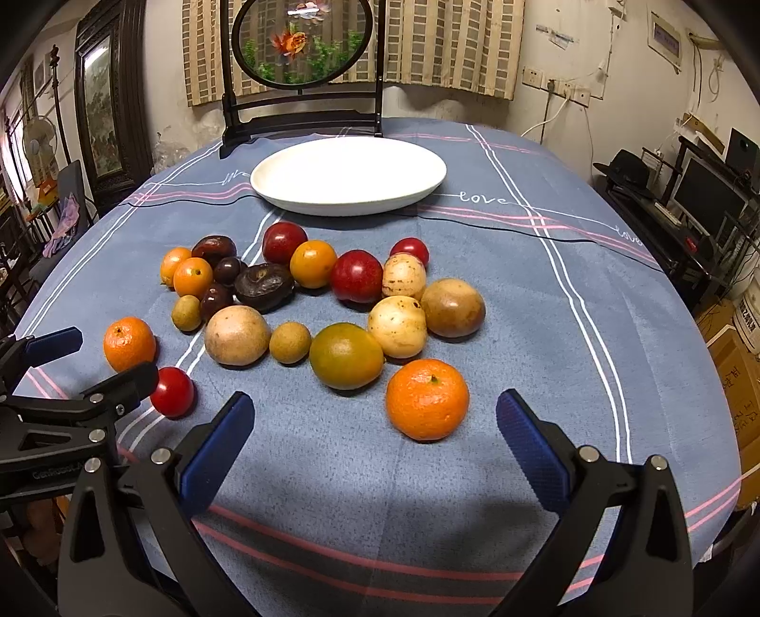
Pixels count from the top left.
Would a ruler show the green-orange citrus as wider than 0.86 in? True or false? True.
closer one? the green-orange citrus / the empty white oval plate The green-orange citrus.
